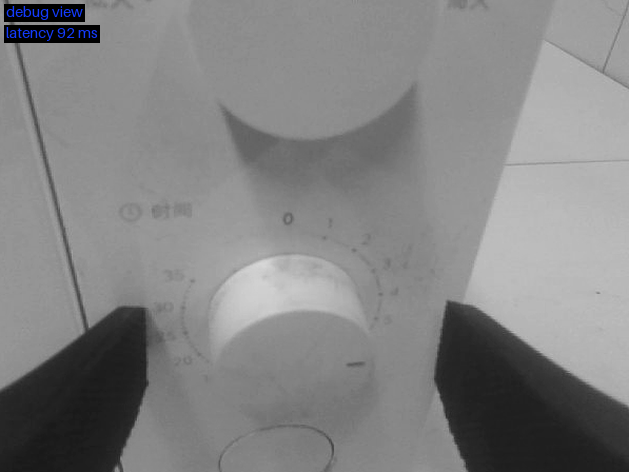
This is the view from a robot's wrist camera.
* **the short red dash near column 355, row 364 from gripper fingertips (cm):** 1
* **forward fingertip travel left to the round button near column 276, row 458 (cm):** 3
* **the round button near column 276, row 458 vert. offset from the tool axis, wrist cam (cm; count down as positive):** 5
